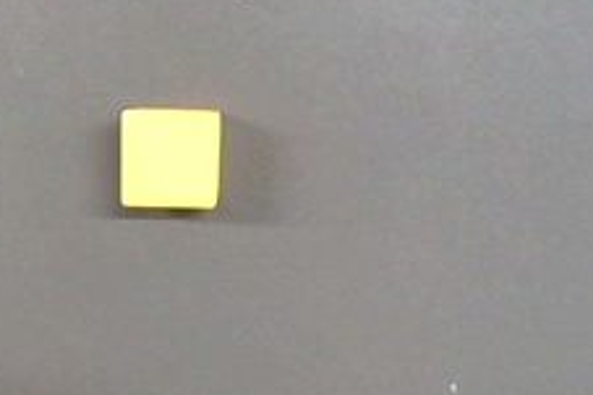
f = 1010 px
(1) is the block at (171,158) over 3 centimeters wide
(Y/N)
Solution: Y
